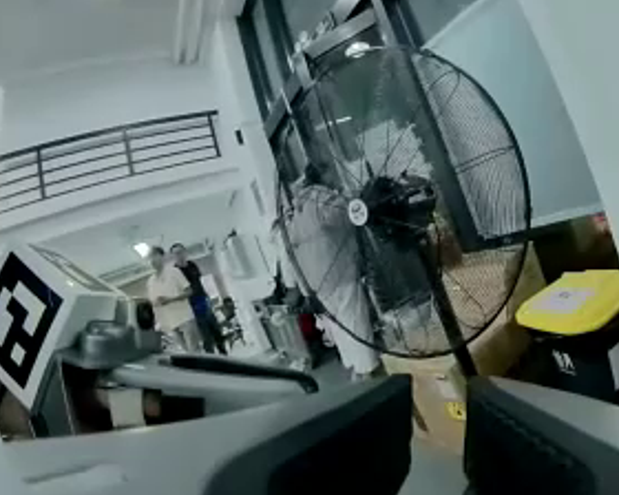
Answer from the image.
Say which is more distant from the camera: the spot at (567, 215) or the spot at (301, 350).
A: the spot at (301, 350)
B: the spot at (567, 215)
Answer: A
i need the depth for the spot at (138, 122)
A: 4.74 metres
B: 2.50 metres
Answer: A
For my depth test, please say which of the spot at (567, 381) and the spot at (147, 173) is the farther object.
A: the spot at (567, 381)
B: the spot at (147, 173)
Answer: B
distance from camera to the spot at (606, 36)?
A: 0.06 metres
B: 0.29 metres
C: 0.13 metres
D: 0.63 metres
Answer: D
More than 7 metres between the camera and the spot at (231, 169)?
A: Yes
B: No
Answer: B
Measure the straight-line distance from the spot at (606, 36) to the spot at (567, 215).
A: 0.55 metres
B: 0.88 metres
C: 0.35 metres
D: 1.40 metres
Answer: B
